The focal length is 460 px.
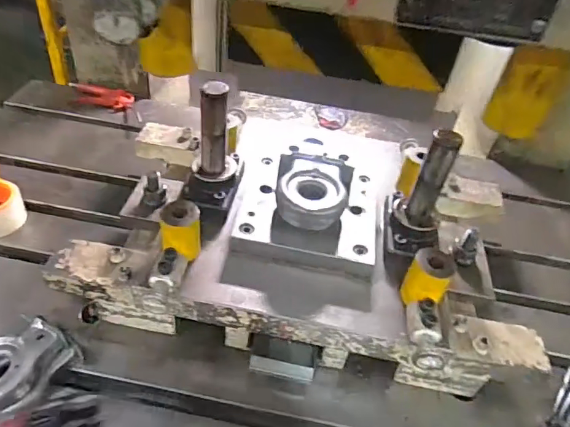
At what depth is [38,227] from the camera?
78.7 centimetres

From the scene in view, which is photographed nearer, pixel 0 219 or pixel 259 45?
pixel 259 45

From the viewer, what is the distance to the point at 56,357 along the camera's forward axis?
579 millimetres

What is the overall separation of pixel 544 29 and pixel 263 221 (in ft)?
1.39

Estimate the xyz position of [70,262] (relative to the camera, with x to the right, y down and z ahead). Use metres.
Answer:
(-0.292, 0.067, 0.622)

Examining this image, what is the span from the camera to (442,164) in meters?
0.61

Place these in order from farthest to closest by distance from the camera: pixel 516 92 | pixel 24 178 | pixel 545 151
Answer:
pixel 545 151
pixel 24 178
pixel 516 92

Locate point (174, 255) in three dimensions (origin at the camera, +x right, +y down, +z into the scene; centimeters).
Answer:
(-14.4, 5.5, 59.8)

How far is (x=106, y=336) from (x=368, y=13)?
1.828 ft

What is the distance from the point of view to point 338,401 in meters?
0.62

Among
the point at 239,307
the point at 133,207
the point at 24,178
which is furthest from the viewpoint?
the point at 24,178

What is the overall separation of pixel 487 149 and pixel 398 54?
0.76 metres

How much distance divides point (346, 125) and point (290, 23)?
122.8cm

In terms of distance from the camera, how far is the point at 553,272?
0.85m

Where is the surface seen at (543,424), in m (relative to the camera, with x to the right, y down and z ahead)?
(0.347, 0.284, 0.630)

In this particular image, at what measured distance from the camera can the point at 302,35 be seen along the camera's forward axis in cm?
43.2

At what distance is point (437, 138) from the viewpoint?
0.59 metres

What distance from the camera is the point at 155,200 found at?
73.7 cm

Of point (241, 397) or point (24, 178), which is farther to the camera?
point (24, 178)

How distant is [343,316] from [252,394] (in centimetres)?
16.5

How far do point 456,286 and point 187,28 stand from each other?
53.2 centimetres

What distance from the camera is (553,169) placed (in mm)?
1074

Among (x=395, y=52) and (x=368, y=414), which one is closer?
(x=395, y=52)
